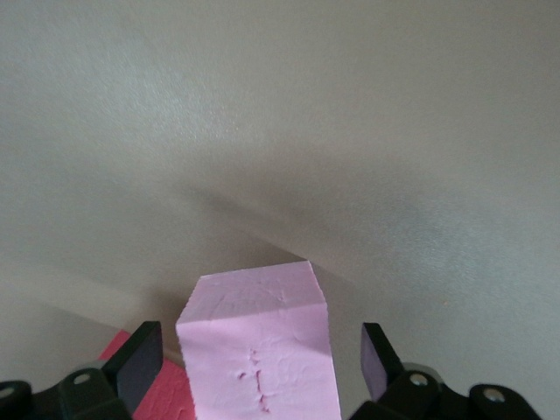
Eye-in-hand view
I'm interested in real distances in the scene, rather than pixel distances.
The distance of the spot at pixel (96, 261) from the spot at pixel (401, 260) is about 17.5 cm.
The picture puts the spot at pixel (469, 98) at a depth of 18.8 cm.
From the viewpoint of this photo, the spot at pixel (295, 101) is 18.2 cm away.
